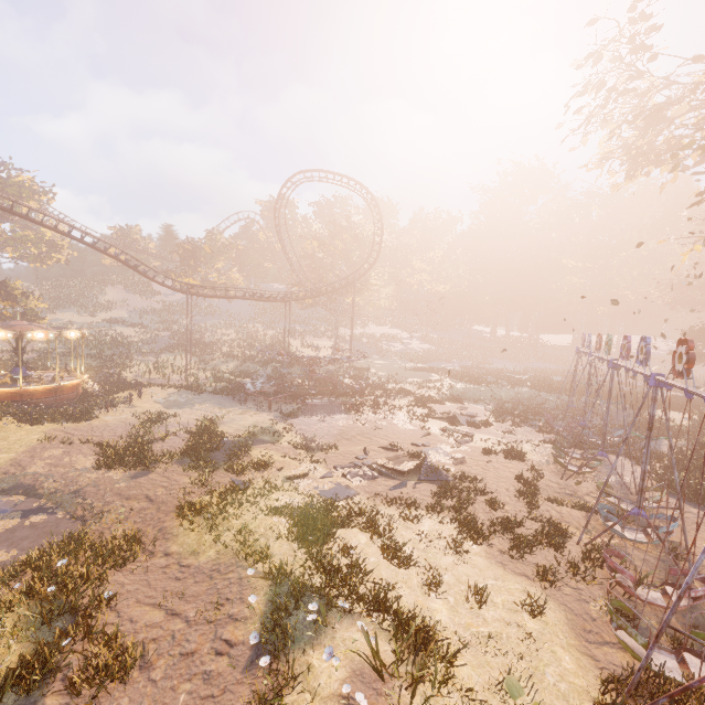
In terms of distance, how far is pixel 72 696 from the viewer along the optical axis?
6390 millimetres

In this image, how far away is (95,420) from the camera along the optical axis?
21524 millimetres

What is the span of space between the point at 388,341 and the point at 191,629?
203 ft

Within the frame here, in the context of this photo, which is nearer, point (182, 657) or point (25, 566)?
point (182, 657)

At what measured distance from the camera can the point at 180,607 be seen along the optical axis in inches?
334

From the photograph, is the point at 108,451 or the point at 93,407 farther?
the point at 93,407

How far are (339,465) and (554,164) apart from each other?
262 feet

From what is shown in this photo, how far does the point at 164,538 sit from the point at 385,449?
1211 centimetres

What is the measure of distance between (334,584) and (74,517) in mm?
10105

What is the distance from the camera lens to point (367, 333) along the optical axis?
6981 centimetres

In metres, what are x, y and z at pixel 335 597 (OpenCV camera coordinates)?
(-0.40, 5.93, 8.55)

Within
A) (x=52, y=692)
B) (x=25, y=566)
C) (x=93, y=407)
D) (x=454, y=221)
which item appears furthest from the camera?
(x=454, y=221)

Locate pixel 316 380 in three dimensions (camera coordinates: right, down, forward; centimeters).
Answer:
(-395, 300, 3822)

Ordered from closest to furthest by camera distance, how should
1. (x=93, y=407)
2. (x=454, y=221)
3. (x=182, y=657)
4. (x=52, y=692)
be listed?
(x=52, y=692), (x=182, y=657), (x=93, y=407), (x=454, y=221)

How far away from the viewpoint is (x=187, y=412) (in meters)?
24.7

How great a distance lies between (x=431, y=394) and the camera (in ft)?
115

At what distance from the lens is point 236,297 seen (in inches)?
1453

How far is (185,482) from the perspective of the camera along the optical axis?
47.7ft

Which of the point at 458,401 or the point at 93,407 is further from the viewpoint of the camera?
the point at 458,401

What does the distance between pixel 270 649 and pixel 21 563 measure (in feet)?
27.6

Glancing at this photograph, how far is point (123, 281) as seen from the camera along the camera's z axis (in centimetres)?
7202

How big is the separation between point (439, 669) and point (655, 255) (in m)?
78.4

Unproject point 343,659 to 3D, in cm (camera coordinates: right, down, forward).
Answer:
(-18, 616, 710)
